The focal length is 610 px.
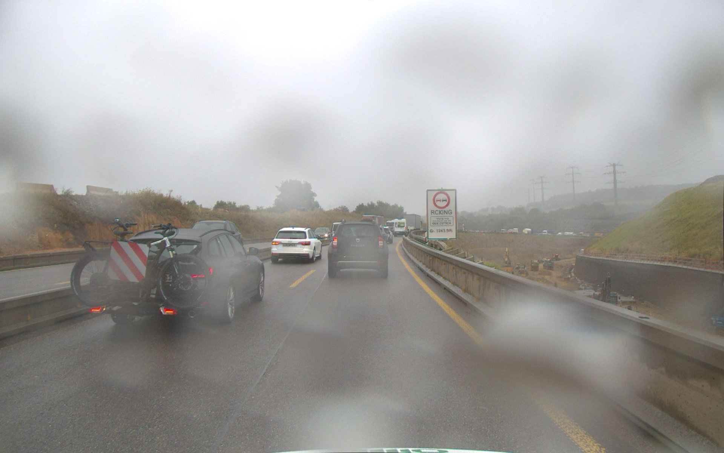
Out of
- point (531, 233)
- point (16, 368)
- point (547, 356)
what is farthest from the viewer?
point (531, 233)

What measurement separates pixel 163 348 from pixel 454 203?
18746 mm

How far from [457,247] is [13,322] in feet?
64.5

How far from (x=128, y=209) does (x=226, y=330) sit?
45.9 m

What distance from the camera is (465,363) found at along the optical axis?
24.6m

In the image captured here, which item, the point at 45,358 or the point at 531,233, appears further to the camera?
the point at 531,233

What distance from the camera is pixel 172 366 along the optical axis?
25.3 ft

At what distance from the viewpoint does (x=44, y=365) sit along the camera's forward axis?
7.24 meters

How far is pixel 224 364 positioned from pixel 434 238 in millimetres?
18083

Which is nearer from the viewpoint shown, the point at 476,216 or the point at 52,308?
the point at 52,308

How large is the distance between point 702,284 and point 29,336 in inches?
3247

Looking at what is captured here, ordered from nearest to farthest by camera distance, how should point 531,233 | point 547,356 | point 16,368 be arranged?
point 547,356
point 16,368
point 531,233

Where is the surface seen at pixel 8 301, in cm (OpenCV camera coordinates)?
(-427, 90, 724)

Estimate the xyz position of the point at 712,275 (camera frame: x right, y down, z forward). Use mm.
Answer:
(41355, 5993, 73077)

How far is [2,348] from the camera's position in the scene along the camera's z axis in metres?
7.31

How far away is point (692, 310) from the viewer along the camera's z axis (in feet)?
254

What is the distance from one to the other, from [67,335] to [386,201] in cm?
1875

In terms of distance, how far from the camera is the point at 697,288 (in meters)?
77.0

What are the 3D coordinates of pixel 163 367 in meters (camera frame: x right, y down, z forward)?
(-2.59, 1.74, 7.70)

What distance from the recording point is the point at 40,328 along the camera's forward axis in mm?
7335

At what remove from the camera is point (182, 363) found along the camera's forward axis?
308 inches

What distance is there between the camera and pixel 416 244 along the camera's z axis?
2538 centimetres

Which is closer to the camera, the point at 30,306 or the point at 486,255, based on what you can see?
the point at 30,306
